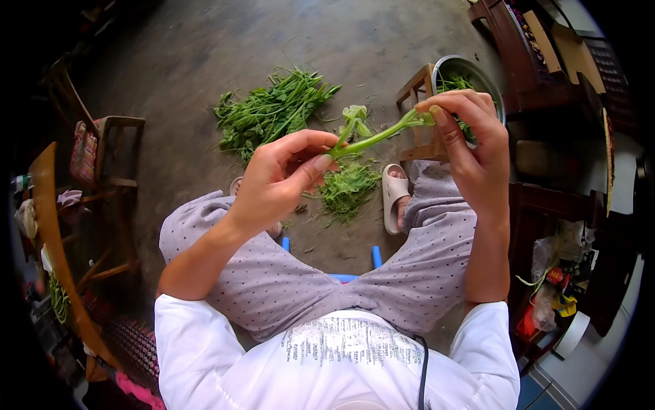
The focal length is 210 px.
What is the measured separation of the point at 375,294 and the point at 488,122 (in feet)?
1.262

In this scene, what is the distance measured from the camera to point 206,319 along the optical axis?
227 millimetres

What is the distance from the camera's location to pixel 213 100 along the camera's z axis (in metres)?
0.656

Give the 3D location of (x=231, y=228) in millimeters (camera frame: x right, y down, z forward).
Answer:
(-95, 22, 186)

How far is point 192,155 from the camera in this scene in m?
0.687

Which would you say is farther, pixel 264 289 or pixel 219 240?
pixel 264 289

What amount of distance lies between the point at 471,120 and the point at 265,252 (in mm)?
415

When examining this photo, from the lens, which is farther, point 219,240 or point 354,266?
point 354,266

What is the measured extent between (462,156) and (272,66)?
2.551ft

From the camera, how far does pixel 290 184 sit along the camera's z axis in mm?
184

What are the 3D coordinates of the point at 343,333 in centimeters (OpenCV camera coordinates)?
(2.1, 19.5, 27.8)

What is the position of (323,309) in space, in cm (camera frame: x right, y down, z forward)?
(-1.4, 20.8, 38.5)

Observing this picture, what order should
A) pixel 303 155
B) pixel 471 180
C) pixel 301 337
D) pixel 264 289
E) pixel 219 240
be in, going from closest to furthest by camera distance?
1. pixel 471 180
2. pixel 219 240
3. pixel 303 155
4. pixel 301 337
5. pixel 264 289

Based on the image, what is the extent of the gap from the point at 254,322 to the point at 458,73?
2.592 ft

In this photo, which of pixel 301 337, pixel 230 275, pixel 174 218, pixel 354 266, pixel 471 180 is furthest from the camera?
pixel 354 266

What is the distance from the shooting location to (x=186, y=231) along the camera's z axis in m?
0.285

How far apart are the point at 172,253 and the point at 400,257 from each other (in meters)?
0.444

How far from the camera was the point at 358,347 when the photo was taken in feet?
0.812

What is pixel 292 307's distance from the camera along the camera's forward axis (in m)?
0.400

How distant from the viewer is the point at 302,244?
2.581 feet

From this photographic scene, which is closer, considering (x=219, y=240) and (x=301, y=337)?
(x=219, y=240)

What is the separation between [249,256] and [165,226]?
17.3 cm

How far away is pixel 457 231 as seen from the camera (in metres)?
0.313
